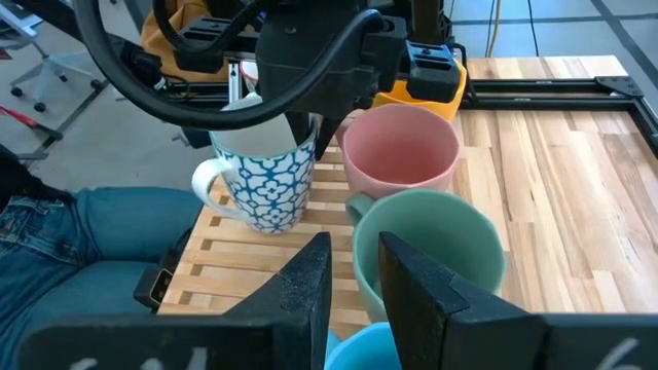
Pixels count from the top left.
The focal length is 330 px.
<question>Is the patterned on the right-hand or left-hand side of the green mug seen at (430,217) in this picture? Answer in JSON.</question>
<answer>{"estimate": "left"}</answer>
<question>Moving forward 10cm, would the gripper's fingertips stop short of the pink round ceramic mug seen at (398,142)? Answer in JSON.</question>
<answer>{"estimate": true}</answer>
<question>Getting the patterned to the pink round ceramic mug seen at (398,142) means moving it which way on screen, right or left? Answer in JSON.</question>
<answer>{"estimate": "right"}</answer>
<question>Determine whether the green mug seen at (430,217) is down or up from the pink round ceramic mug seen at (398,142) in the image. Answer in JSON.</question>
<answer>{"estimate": "down"}</answer>
